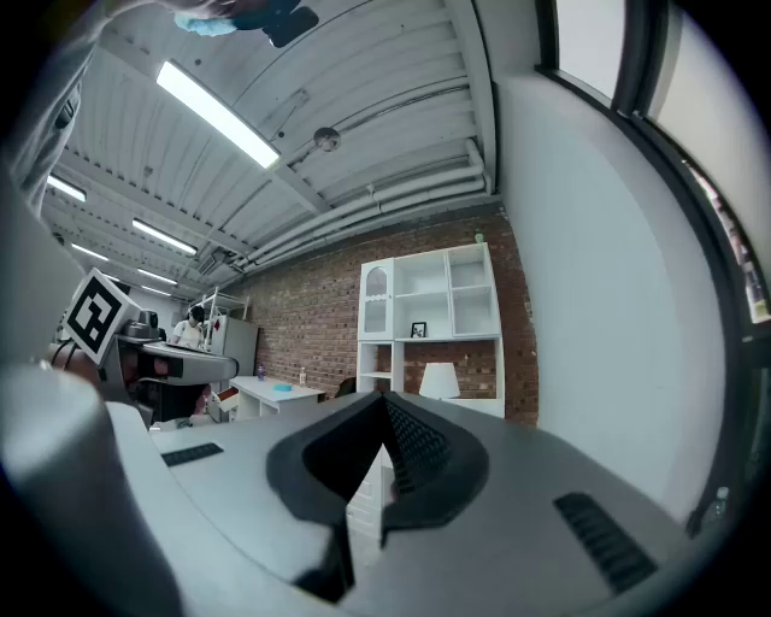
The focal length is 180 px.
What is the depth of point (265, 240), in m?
2.75
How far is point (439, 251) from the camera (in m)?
1.28
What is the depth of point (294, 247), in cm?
231.6
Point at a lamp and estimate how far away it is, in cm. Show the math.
Position in the image: (440, 382)
Edges: (422, 380), (457, 380)
Span in the image = 457 - 422 = 35 px
Real span: about 18.5 cm
Distance from the camera = focal length * real span / span in the image = 180 * 18.5 / 35 = 95.1 cm
